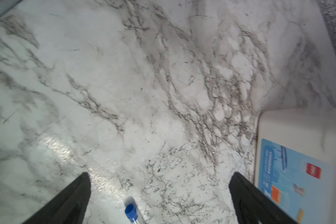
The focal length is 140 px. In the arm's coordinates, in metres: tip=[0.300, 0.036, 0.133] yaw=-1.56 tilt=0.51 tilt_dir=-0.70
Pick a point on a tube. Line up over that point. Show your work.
Tube: at (130, 211)
Where the gripper would land: (128, 128)
Error right in the picture ≈ -0.001 m
Error up in the picture ≈ -0.115 m
Picture right, in the arm's axes = (cos(yaw), sin(yaw)) = (cos(-1.56), sin(-1.56)) = (0.011, -1.000)
Picture up, in the arm's axes = (-sin(yaw), cos(yaw)) = (1.000, 0.011)
Move = error right * picture right + error up * picture up = -0.001 * (0.011, -1.000) + (-0.115) * (1.000, 0.011) = (-0.115, 0.000) m
Target = tip + move = (0.300, 0.036) + (-0.115, 0.000) = (0.185, 0.036) m
Length of the move = sqrt((-0.115)^2 + 0.000^2) = 0.115 m
Lined up before the move (within 0.02 m)? 0.115 >= 0.02, so no
